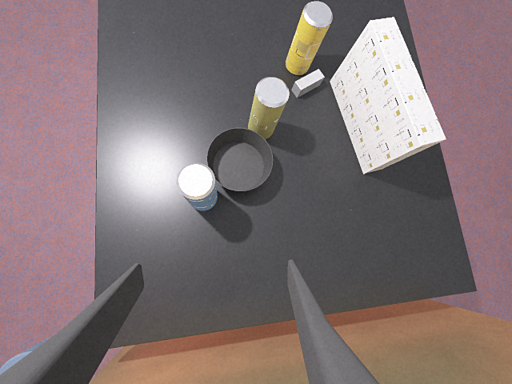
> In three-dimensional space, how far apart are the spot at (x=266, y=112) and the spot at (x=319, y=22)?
~18.5 centimetres
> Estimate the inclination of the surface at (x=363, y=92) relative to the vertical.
~0°
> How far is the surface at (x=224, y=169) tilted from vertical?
~90°
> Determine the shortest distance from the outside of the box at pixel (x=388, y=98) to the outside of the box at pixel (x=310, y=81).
~2.7 centimetres
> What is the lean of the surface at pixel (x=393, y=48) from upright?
~90°
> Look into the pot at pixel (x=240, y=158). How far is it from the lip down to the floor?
~4.3 centimetres
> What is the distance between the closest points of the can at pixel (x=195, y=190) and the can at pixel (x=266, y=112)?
~13.0 centimetres
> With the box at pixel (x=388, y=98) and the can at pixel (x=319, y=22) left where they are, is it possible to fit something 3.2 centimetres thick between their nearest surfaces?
Yes
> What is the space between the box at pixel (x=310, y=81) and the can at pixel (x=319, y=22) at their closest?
~1.7 centimetres
